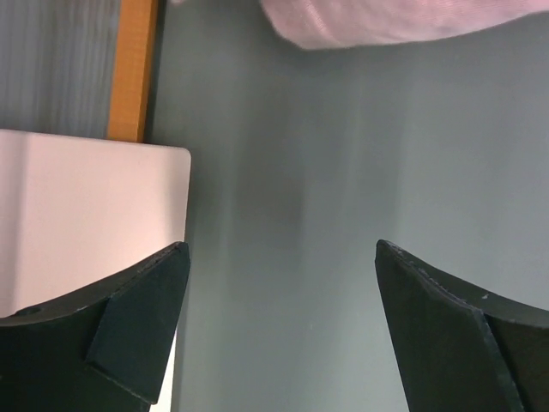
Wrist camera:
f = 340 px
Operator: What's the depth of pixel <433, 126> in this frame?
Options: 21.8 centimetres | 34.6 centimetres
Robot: 21.8 centimetres
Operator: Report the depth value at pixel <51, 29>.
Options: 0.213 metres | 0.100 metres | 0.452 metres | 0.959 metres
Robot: 0.213 metres
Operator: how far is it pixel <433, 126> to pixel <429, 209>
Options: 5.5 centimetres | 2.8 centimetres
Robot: 5.5 centimetres
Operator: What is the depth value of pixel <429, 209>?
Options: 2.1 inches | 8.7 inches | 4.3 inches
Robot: 8.7 inches
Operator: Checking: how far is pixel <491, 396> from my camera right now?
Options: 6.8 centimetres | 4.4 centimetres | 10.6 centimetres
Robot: 6.8 centimetres
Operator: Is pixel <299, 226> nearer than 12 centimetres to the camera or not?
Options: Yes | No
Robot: No
